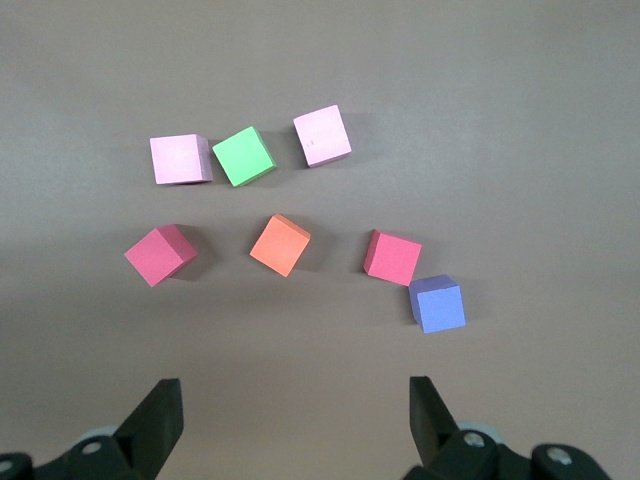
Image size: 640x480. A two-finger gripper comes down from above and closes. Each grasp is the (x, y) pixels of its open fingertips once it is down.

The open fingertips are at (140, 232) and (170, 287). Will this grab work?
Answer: Yes

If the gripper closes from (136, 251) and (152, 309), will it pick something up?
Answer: No

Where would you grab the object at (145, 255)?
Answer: [[160, 222], [167, 283]]

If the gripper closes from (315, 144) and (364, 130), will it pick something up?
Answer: No

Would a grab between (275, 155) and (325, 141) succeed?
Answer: No

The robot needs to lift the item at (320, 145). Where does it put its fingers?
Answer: [[295, 147], [350, 128]]

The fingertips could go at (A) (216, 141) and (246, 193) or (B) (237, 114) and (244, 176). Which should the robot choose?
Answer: A

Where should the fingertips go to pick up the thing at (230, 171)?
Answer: [[222, 172], [273, 144]]

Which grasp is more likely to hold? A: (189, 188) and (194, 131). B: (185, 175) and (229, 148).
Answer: A

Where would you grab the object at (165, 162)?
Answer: [[181, 133], [197, 187]]

